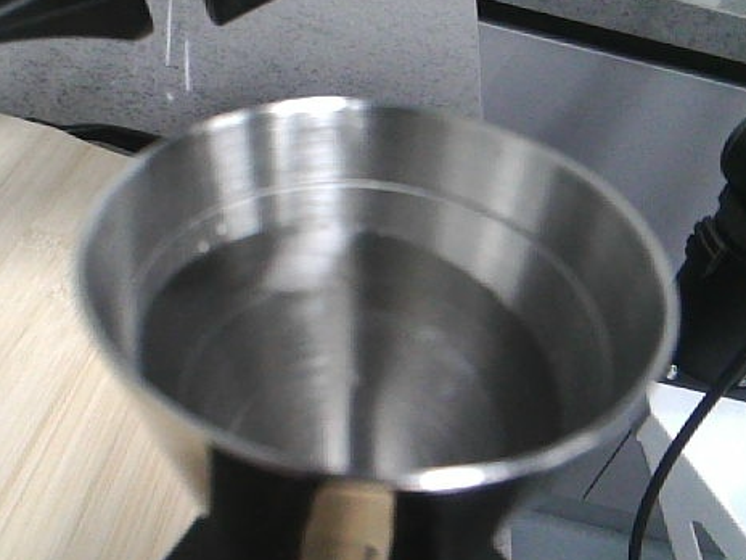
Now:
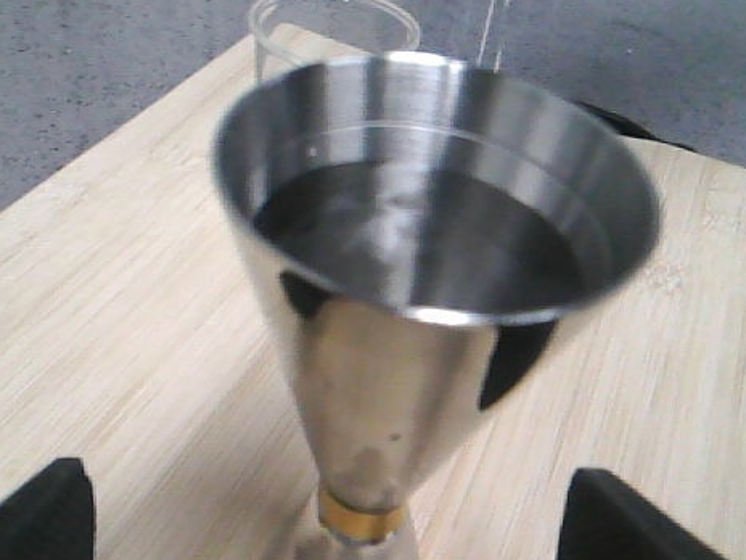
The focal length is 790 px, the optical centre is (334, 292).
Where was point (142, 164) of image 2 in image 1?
out of view
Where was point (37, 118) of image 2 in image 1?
out of view
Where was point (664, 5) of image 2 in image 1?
[273, 31]
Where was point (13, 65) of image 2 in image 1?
out of view
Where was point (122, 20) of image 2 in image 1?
out of view
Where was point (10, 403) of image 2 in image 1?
out of view
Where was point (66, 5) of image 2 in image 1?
out of view
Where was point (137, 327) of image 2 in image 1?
out of view
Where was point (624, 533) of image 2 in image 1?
on the gripper
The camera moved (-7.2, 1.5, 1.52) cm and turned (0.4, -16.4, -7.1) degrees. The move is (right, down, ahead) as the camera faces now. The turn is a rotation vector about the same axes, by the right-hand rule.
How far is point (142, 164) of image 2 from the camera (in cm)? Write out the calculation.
In image 1: out of view, so can't triangulate
Estimated depth ≈ 26.8 cm
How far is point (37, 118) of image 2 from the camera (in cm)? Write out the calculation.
In image 1: out of view, so can't triangulate
Estimated depth ≈ 31.4 cm
